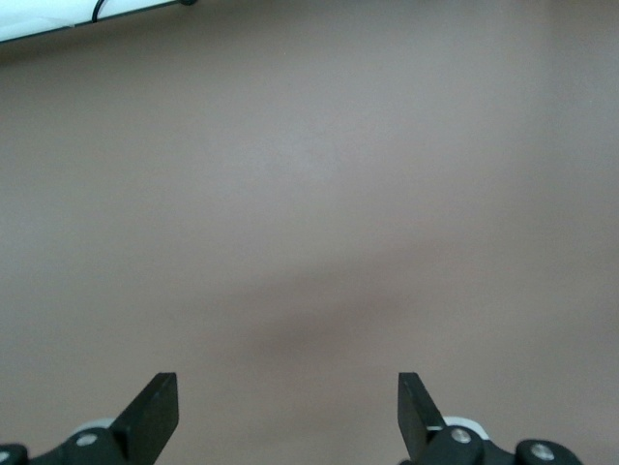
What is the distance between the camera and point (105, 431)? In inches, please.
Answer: 4.2
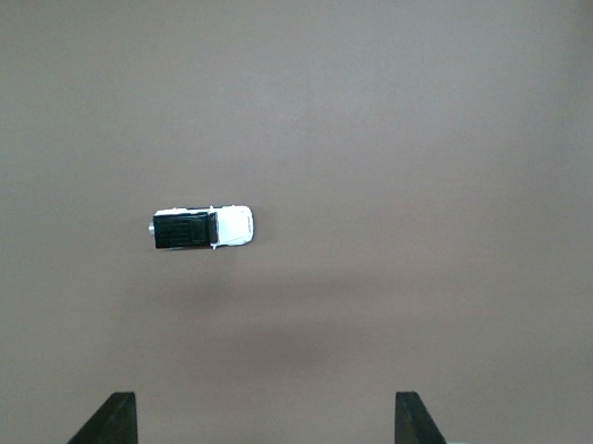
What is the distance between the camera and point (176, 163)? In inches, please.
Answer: 23.5
